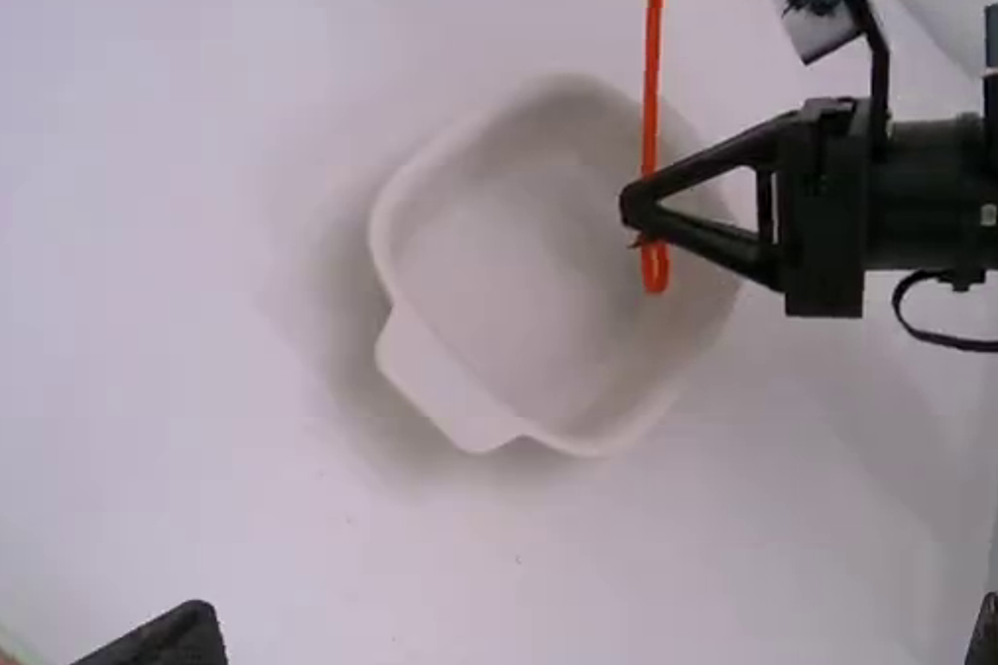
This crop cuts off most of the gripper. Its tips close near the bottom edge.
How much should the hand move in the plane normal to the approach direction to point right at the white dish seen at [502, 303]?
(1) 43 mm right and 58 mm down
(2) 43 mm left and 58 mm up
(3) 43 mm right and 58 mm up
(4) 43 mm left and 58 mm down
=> (4) 43 mm left and 58 mm down
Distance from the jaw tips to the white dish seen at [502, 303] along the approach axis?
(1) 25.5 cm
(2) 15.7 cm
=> (1) 25.5 cm
